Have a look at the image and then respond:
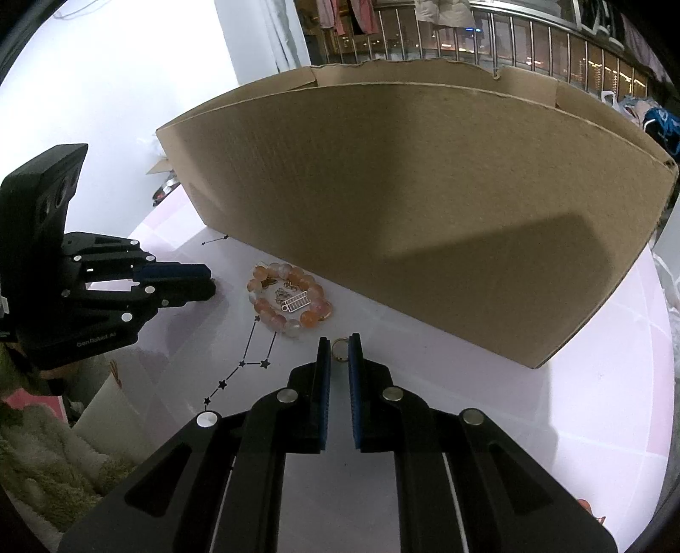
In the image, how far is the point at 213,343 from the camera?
15.5 centimetres

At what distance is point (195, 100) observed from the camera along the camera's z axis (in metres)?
1.058

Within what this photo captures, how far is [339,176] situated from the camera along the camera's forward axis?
0.298 feet

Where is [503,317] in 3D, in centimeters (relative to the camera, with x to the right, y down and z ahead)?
(7.1, 1.5, 9.4)

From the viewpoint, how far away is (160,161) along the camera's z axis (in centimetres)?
111.0

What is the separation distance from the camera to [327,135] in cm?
7.8

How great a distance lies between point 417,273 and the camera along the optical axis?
10.9cm

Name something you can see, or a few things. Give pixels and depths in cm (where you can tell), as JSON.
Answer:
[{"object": "large cardboard box", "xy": [425, 204], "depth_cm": 7.9}, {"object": "fluffy green cloth", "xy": [47, 460]}, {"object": "small gold ring", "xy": [339, 349]}]

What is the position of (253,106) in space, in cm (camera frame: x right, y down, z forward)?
(-3.3, -6.8, 8.1)

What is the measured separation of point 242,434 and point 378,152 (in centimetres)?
9.6

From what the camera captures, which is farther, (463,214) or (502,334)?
(502,334)

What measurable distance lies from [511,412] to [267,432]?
113 mm

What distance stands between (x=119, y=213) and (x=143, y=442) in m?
1.548

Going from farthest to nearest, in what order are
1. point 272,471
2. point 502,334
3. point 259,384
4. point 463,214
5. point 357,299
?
point 357,299 → point 259,384 → point 502,334 → point 463,214 → point 272,471

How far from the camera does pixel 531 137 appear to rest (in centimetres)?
4.1

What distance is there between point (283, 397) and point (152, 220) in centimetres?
36.9

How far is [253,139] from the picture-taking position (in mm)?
98

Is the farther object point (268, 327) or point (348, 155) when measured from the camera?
point (268, 327)
